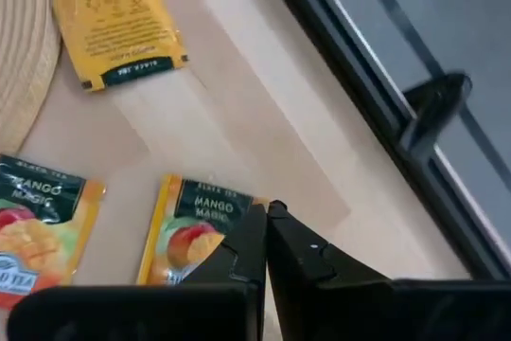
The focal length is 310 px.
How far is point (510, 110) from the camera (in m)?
1.248
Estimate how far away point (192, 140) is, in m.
0.200
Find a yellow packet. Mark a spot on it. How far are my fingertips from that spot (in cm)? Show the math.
Where the fingertips would meet: pixel (272, 223), depth: about 10.9 cm
Yellow packet: pixel (120, 32), depth: about 18.7 cm
Forward = object depth - fingertip depth = 18.7 - 10.9 = 7.8 cm
Right of the fingertips: about -8.5 cm
Down from the fingertips: about -10.3 cm
Total distance = sqrt(forward^2 + right^2 + down^2) = sqrt(7.8^2 + (-8.5)^2 + (-10.3)^2) = 15.5 cm
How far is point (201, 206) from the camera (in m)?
0.194
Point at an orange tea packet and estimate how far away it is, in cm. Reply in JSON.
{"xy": [17, 225], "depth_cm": 16.4}
